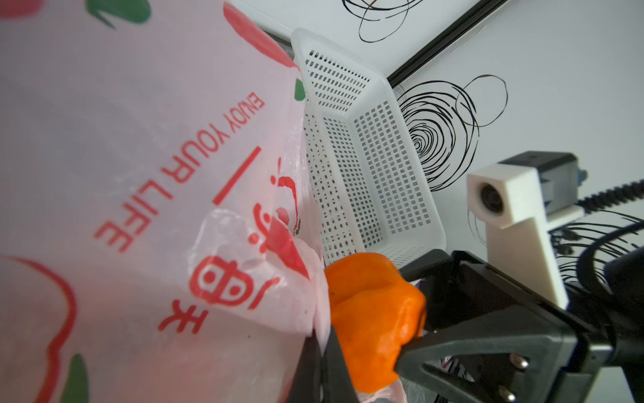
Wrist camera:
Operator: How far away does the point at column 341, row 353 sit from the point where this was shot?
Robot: 7.5 cm
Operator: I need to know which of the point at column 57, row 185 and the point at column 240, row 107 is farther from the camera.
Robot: the point at column 240, row 107
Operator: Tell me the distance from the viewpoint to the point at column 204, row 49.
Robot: 7.5 cm
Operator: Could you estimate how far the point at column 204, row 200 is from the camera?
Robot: 6.1 cm
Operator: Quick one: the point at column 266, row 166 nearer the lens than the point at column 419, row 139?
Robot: yes
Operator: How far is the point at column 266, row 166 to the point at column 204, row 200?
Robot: 2.4 cm
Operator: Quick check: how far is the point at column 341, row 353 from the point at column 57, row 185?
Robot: 8.4 cm
